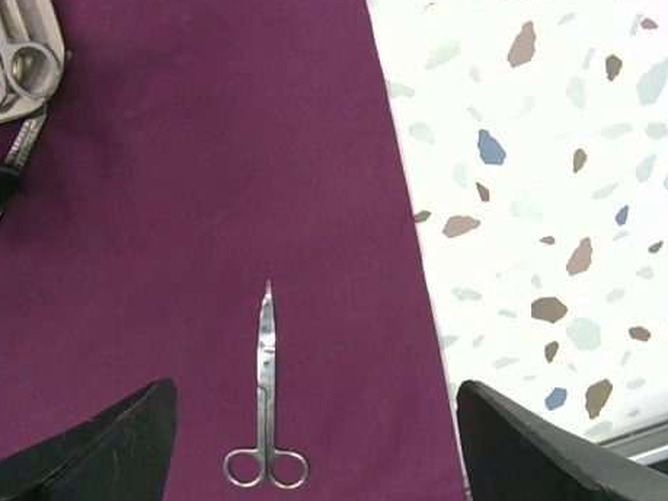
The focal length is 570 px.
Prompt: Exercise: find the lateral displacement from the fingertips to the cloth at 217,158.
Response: 56 mm left.

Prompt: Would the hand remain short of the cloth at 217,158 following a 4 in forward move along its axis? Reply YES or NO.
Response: YES.

